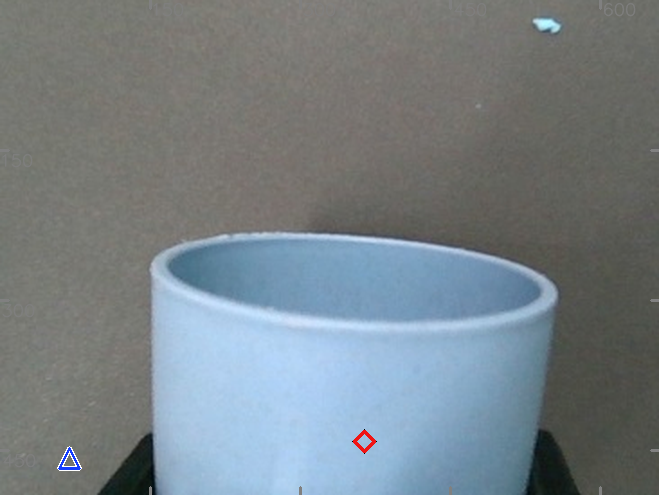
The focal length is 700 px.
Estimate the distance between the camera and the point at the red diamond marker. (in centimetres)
10.1cm.
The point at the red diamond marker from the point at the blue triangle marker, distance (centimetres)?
12.2cm.
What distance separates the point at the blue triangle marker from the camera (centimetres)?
19.4cm.
